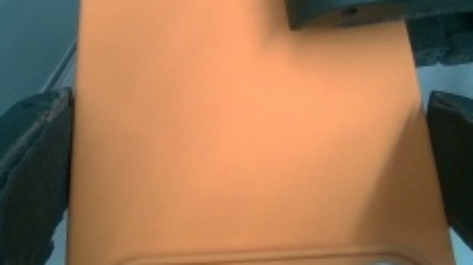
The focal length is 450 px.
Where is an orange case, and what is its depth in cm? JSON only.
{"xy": [256, 185], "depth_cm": 8.3}
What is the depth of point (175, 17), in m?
0.09
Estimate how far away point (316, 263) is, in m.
0.08
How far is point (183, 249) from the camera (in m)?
0.08
